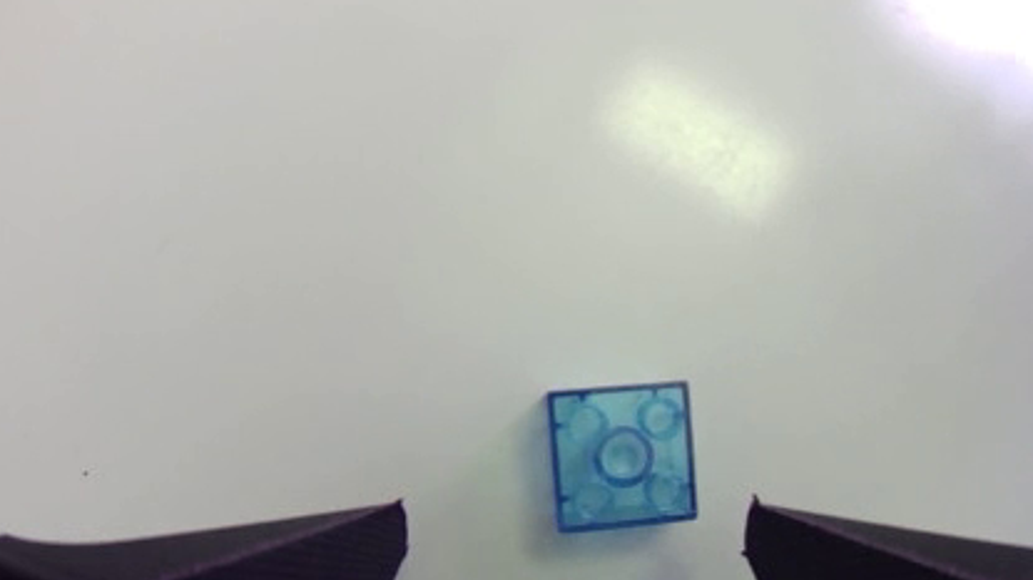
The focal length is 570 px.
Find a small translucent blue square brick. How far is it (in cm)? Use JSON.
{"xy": [616, 426], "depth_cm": 12.1}
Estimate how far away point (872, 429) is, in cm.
14.3
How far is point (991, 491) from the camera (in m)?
0.14
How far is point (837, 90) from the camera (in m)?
0.15
